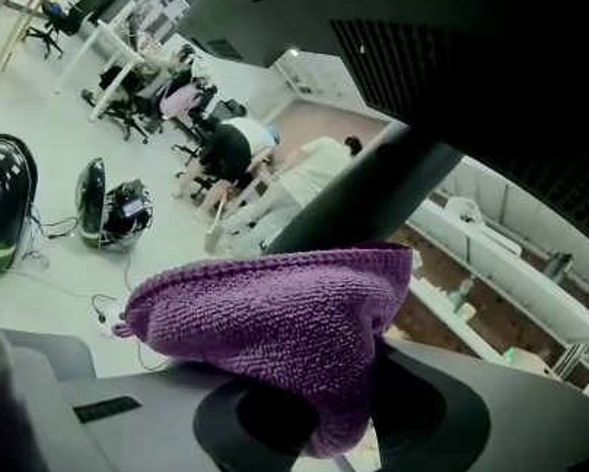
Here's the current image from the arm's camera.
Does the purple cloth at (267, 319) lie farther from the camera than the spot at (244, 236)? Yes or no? No.
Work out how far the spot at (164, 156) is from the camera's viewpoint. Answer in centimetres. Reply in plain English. I'd say 282 centimeters.
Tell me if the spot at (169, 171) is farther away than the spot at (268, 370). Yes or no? Yes.
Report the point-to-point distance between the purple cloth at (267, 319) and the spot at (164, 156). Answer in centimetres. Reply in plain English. My estimate is 345 centimeters.
